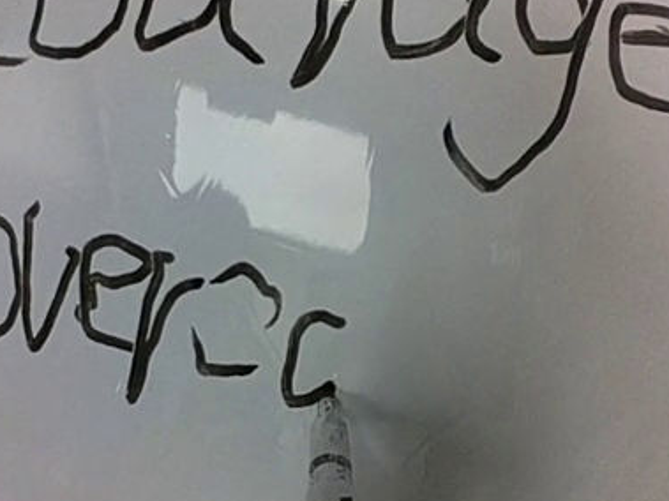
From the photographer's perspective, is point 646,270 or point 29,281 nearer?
point 646,270

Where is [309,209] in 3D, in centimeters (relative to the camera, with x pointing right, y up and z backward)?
(-0.5, 0.9, -13.5)

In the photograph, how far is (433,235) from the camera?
13.3cm

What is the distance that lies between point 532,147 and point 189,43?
0.080m

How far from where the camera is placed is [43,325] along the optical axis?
14.9cm

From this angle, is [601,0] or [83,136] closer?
[601,0]

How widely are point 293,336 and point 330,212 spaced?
0.099ft

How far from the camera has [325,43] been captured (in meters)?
0.128

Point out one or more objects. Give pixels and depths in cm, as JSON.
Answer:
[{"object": "board", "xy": [572, 380], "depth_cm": 13.4}, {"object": "white marker", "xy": [329, 494], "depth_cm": 10.3}]

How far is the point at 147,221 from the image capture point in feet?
0.461

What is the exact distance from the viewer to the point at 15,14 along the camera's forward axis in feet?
0.445

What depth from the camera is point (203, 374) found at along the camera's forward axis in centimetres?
14.5

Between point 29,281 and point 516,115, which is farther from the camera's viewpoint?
point 29,281

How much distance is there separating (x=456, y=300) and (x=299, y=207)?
0.041 meters

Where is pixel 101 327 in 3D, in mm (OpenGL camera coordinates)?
(-59, -19, -147)

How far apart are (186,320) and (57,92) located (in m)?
0.066

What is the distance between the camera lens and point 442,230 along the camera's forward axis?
13.2 cm

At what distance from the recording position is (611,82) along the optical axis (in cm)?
12.2
